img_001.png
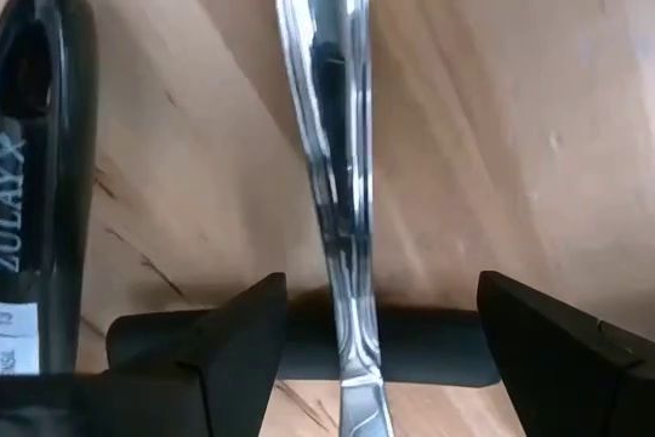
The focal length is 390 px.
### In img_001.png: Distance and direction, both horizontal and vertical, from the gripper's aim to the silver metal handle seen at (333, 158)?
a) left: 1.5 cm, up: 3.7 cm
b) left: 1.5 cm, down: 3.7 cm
a)

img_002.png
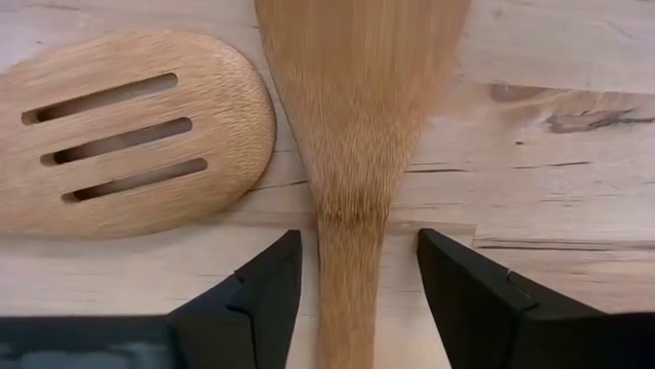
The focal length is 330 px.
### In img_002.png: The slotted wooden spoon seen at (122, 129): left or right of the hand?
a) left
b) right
a)

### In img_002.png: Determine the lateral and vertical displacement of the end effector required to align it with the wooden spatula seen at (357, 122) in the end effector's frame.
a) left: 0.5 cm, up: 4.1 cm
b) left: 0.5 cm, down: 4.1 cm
a)

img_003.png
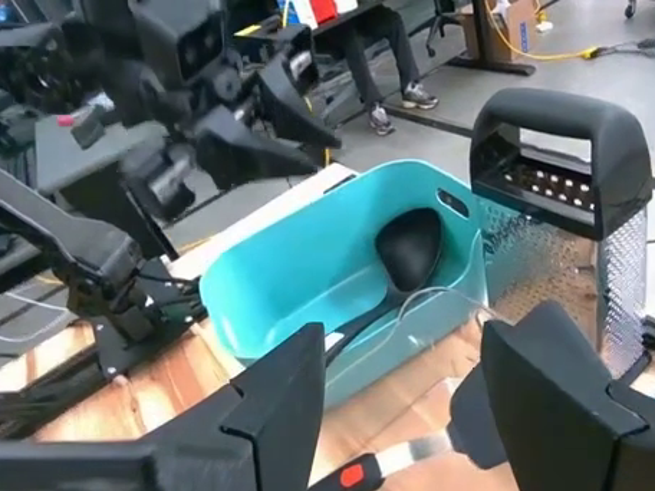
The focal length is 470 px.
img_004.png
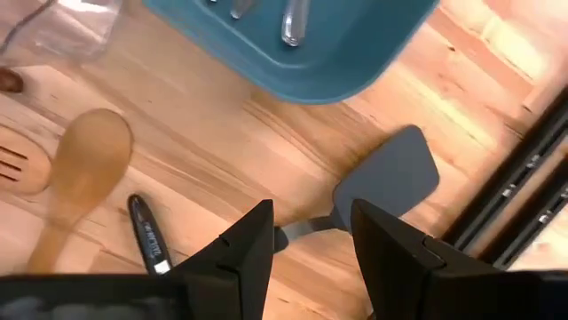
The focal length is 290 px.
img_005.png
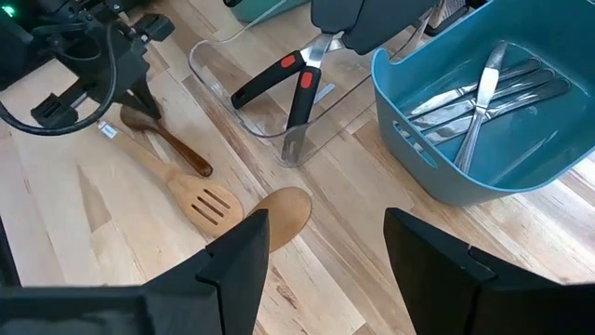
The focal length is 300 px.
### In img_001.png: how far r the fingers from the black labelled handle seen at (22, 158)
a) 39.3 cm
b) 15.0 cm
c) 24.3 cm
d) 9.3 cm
d)

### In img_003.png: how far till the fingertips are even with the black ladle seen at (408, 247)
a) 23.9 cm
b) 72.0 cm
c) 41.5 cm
c)

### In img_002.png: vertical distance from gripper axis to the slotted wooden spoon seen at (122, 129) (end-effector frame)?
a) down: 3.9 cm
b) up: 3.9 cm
b)

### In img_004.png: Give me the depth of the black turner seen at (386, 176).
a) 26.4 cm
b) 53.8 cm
a)

